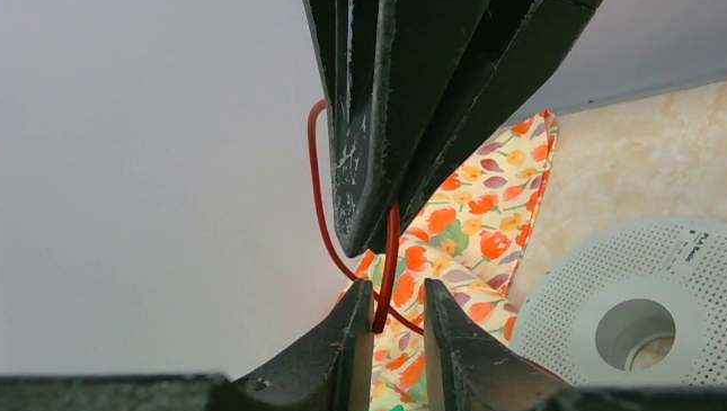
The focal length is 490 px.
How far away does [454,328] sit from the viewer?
10.3 centimetres

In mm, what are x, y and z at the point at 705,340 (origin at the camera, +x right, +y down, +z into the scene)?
(212, 84, 281)

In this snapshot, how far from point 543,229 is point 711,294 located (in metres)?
0.24

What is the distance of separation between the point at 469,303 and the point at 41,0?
545mm

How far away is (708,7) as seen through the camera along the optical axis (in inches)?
19.42

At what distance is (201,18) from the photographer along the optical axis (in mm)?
631

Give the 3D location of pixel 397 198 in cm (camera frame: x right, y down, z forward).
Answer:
(0.9, -0.2, 13.0)

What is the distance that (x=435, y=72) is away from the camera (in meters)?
0.10

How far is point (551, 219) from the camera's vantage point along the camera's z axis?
537 millimetres

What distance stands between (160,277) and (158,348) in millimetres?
84

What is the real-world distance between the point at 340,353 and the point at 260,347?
1.948 feet

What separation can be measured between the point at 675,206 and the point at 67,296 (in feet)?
2.06

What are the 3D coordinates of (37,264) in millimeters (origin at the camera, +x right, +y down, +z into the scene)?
(-341, 62, 531)

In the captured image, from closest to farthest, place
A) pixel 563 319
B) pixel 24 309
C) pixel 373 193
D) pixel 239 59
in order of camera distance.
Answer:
pixel 373 193
pixel 563 319
pixel 24 309
pixel 239 59

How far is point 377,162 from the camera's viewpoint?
116mm

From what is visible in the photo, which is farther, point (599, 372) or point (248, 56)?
point (248, 56)

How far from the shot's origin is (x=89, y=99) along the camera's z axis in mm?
563

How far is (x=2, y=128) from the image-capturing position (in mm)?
522

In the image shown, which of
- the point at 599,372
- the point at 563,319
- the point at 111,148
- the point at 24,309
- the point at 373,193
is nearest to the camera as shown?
the point at 373,193

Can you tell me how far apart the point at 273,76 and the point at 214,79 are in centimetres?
7.9

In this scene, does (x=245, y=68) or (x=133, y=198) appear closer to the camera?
(x=133, y=198)

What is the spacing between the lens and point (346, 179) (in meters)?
0.14
